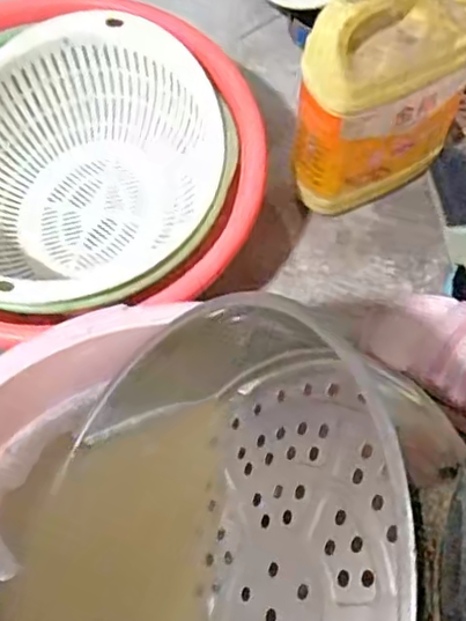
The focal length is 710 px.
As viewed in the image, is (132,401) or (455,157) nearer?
(132,401)

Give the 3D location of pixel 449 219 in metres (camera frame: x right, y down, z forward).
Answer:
(0.205, -0.086, 0.672)

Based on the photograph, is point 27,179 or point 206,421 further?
point 27,179

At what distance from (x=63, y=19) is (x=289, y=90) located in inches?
9.58

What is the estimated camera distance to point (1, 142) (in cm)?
63.8

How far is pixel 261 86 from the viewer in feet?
2.449

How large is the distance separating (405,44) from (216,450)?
31.8 centimetres

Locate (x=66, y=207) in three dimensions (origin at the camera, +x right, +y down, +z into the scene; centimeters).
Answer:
(-15.0, -9.2, 65.1)

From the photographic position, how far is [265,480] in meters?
0.446

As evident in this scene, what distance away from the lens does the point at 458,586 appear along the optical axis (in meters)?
0.234

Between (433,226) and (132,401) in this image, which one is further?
(433,226)

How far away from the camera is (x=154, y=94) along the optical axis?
25.20 inches

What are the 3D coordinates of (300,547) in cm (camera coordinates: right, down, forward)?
(3.9, 13.7, 40.0)

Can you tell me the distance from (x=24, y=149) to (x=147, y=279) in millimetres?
208

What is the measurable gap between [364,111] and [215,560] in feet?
1.123

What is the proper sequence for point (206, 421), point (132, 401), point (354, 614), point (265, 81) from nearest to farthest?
point (354, 614) < point (206, 421) < point (132, 401) < point (265, 81)

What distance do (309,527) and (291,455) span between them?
0.050m

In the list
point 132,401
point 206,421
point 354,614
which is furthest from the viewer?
point 132,401

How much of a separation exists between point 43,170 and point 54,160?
0.052ft

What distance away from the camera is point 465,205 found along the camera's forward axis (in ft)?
2.218

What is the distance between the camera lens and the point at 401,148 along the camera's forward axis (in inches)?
24.09

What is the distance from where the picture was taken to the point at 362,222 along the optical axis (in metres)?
0.675

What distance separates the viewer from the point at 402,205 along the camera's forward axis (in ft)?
2.233
